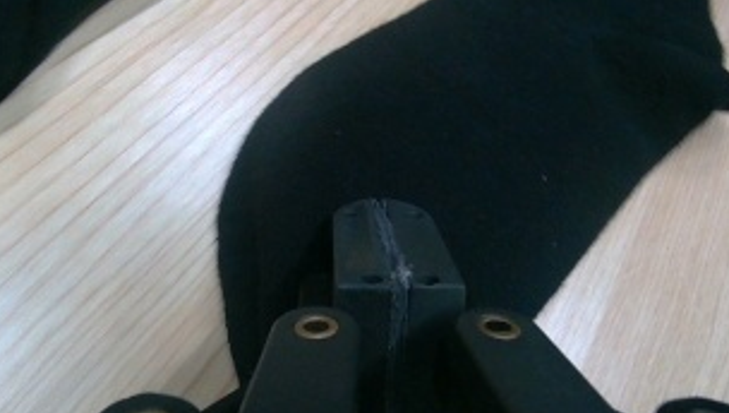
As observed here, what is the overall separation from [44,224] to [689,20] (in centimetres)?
20.8

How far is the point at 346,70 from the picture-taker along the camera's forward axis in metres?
0.128

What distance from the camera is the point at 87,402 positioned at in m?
0.087

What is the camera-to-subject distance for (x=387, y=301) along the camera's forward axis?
75 millimetres

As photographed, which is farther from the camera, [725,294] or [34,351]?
[725,294]

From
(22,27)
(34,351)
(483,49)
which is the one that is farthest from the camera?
(483,49)

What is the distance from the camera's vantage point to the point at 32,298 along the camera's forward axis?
0.092 metres

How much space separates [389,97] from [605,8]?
9.8 cm

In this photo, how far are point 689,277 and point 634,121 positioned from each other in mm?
48

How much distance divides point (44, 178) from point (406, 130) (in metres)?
0.078

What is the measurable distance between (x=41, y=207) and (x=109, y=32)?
5.0 centimetres

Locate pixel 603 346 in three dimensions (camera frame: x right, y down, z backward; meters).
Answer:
(0.054, 0.032, -0.121)

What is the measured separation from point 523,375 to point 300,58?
10.2 cm

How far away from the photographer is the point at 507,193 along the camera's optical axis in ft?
0.419

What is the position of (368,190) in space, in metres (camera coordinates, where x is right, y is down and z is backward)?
(0.000, -0.003, -0.107)

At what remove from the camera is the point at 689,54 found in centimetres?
17.4

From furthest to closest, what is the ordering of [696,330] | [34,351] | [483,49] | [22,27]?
1. [483,49]
2. [696,330]
3. [22,27]
4. [34,351]

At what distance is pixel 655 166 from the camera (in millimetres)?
155

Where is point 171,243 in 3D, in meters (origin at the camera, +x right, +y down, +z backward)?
(-0.040, 0.008, -0.104)

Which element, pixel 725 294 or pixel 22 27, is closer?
pixel 22 27

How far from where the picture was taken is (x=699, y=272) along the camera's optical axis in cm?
14.0

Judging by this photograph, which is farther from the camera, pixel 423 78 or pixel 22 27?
pixel 423 78

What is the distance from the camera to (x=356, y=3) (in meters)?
0.153
